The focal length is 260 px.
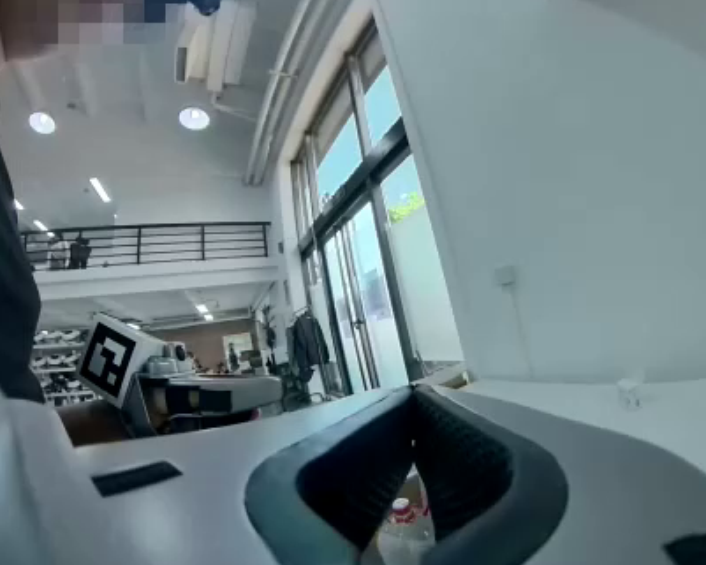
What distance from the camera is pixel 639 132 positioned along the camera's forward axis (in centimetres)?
47.2

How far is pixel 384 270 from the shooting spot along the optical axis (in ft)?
7.858

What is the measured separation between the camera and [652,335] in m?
0.537

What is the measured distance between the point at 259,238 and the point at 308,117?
2.622 metres

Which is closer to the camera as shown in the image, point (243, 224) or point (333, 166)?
point (333, 166)

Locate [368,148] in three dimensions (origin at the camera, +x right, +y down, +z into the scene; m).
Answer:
(0.118, -1.349, 2.508)

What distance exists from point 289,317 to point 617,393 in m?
4.347

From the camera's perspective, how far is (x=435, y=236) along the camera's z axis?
1.414 meters

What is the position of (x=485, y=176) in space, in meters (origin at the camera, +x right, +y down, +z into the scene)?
(0.612, -0.506, 1.092)

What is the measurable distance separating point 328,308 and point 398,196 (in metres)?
2.022

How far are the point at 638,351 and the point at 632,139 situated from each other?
761 mm

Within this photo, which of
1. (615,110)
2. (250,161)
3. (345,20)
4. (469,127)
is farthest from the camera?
(250,161)

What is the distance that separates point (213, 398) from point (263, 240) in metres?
5.677

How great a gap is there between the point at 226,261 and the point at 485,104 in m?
5.190

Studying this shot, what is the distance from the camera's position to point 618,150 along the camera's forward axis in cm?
55.5

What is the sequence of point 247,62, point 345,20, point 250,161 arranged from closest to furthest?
point 345,20
point 247,62
point 250,161

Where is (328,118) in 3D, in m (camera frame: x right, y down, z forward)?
(-0.463, -2.433, 3.648)

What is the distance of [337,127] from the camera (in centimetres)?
338.3

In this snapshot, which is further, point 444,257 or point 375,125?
point 375,125

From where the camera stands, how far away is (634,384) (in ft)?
1.432

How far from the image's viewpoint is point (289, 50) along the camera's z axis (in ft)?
9.279

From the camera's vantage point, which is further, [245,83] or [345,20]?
[245,83]

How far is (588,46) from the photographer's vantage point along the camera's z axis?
1.725ft
